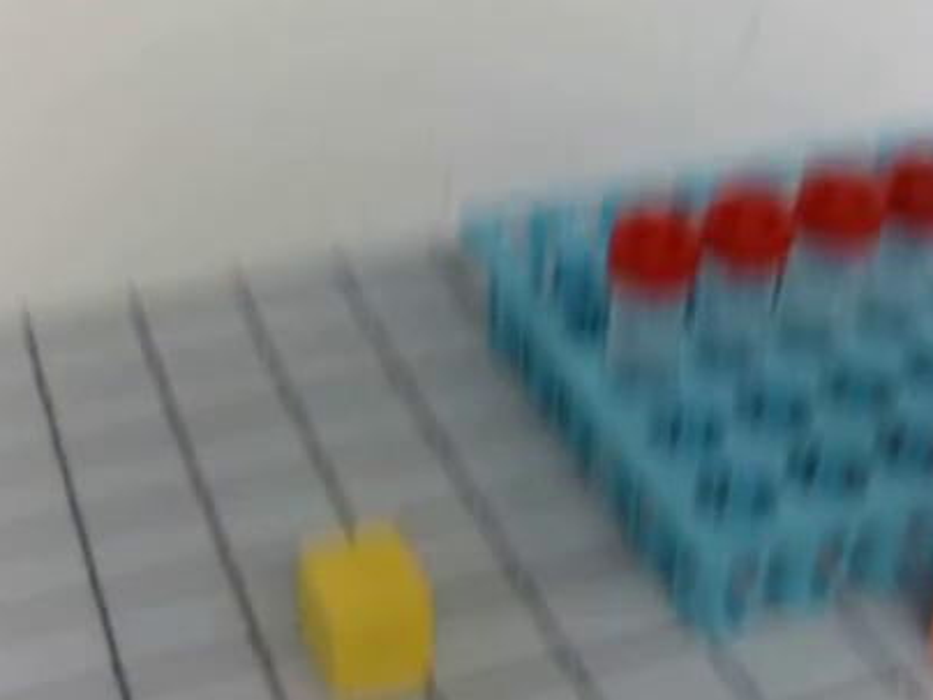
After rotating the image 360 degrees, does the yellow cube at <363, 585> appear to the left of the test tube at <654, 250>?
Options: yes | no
yes
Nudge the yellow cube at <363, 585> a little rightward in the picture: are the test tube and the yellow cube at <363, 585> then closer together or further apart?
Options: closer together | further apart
closer together
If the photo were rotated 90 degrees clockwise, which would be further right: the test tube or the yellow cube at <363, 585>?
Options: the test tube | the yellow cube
the test tube
